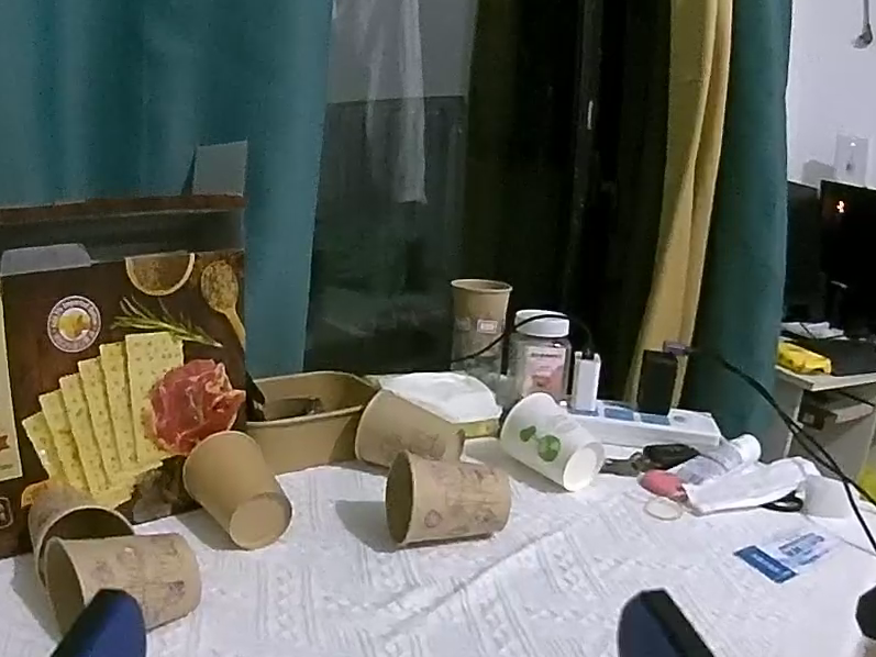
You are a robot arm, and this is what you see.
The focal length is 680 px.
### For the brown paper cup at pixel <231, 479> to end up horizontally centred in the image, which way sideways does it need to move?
right

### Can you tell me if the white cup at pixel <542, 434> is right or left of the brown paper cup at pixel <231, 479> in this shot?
right

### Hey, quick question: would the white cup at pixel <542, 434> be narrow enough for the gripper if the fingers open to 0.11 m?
yes

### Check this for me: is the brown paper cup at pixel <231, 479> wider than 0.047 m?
yes

